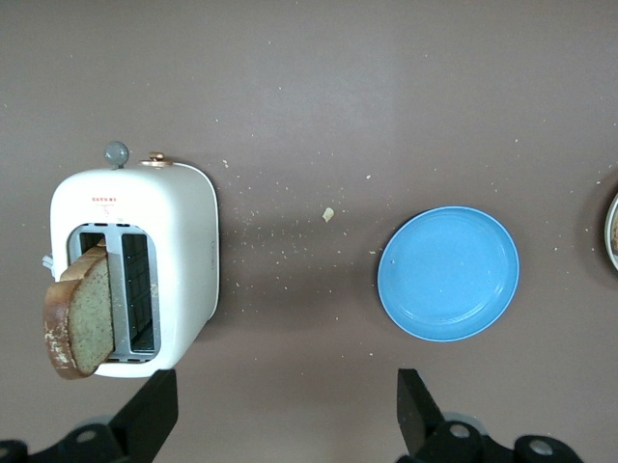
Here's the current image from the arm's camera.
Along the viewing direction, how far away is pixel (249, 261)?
Looks like 53.8 centimeters.
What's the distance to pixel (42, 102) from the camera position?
Maybe 49.0 centimeters.
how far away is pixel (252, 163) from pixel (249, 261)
I'd say 13.9 centimeters.
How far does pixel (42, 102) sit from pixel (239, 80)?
~26.4 centimeters
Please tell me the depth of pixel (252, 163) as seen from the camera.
Roughly 50.8 centimeters.
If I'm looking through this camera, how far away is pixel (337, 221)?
Maybe 52.6 centimeters.
